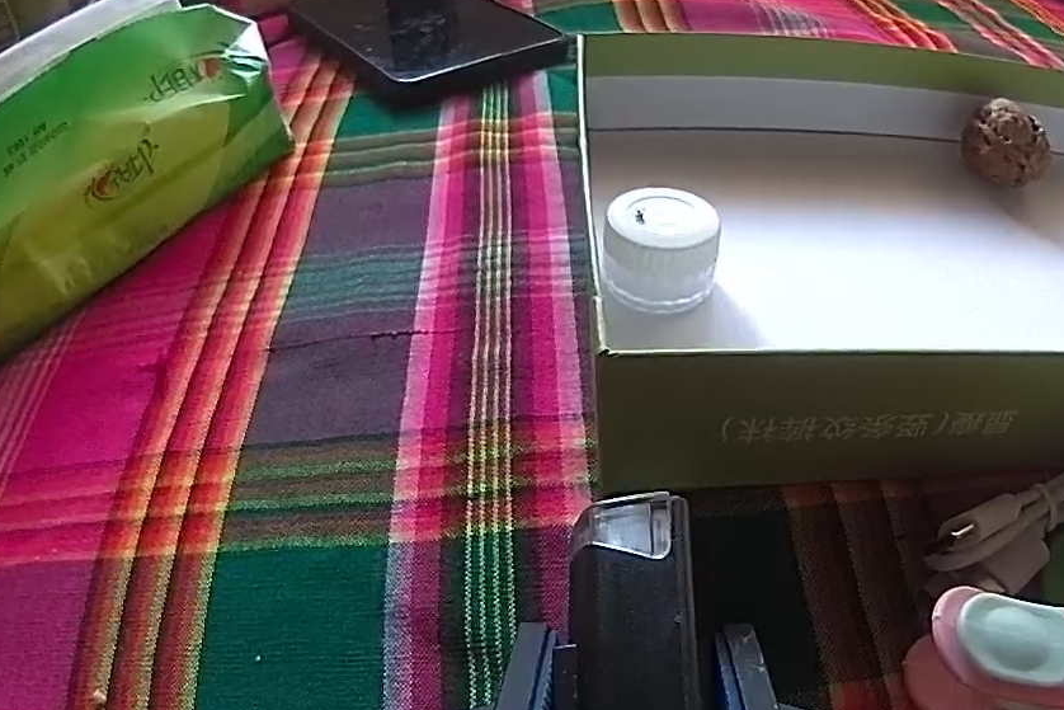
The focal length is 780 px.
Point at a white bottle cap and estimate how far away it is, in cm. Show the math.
Location: (658, 264)
Endpoints: (602, 250), (718, 250)
Size in the image = 718 − 602 = 116 px
Real size ≈ 2.6 cm
Depth = focal length × real size / size in the image = 780 × 2.6 / 116 = 17.5 cm
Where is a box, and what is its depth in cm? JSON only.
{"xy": [898, 316], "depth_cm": 18.5}
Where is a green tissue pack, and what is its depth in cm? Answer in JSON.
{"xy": [158, 116], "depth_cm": 18.7}
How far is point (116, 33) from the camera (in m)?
0.18
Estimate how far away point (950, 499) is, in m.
0.15
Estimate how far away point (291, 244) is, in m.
0.20
